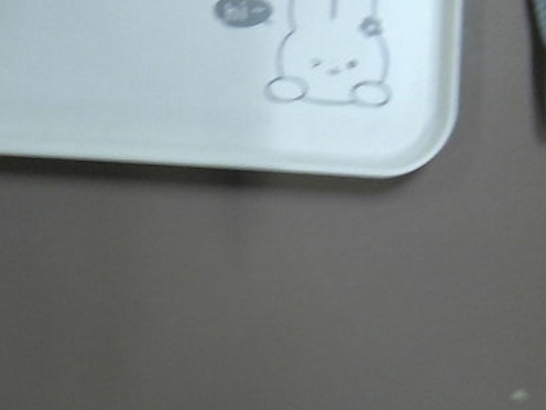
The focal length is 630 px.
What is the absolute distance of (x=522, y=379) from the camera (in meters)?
0.304

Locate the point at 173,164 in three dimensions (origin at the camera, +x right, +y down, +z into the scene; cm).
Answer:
(-4.8, -2.0, 30.5)

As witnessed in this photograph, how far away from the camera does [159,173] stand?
30.4 centimetres

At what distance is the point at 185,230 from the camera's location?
30.2cm

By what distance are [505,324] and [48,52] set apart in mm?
258

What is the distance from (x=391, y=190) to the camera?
0.310 metres

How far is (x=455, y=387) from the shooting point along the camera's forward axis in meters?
0.302

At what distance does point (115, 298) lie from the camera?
29.7cm

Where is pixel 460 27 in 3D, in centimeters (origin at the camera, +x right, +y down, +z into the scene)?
(9.2, -8.7, 32.1)

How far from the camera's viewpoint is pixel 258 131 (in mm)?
307

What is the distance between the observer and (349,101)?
1.023 ft

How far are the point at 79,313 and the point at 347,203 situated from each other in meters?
0.140

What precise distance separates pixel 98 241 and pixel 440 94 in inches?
7.08

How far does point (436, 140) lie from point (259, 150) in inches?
3.28

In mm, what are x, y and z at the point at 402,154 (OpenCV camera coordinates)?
(62, -24, 308)

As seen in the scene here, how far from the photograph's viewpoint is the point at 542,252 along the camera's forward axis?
0.311 metres

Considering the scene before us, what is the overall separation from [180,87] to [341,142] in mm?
83

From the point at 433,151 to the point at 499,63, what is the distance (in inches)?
2.38
